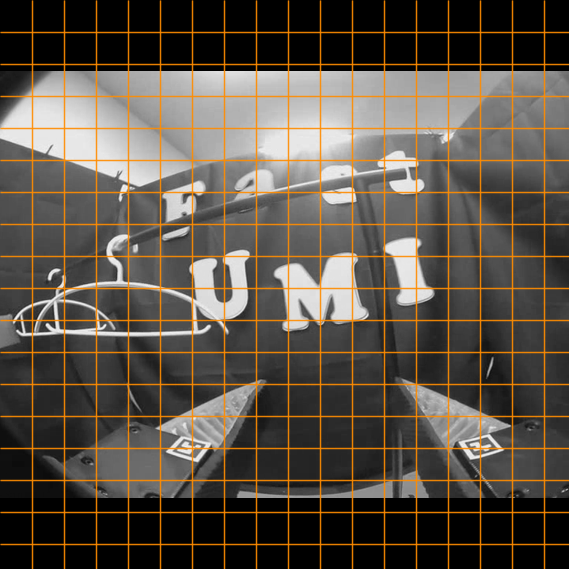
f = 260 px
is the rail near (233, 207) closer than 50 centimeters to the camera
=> yes
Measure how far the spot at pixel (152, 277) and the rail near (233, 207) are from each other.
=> 106.3 centimeters
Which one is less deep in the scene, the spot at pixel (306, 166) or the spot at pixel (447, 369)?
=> the spot at pixel (447, 369)
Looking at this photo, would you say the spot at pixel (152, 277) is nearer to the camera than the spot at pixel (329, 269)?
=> no
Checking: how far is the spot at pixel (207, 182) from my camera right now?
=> 117.5 centimeters
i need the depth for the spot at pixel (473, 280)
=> 78.0 centimeters
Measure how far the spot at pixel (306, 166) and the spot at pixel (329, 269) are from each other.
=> 58.6 centimeters
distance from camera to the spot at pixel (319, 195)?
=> 102.1 centimeters
